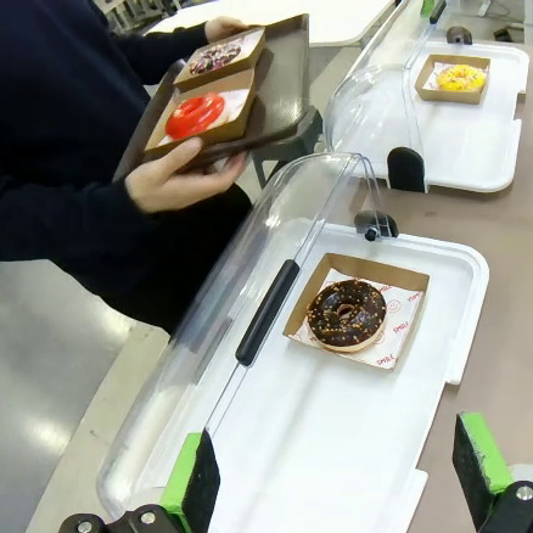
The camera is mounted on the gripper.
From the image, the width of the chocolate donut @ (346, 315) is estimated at 9.2 cm.
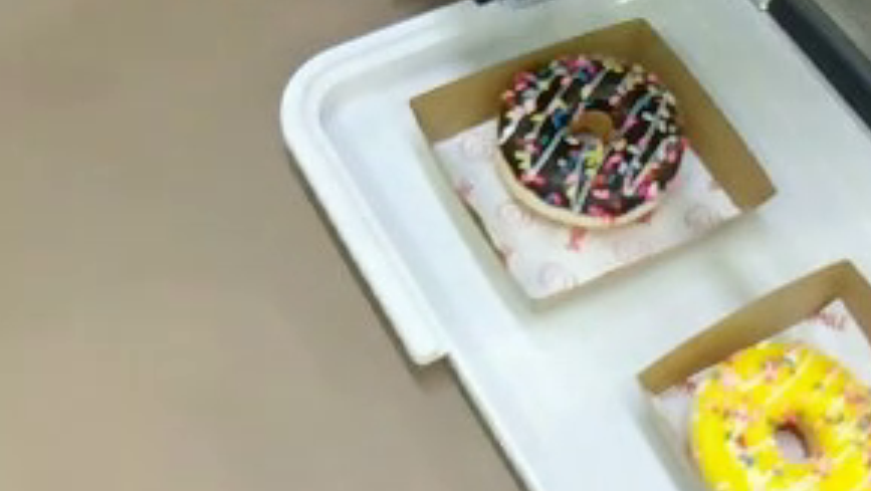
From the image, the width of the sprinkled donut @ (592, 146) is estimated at 9.0 cm.
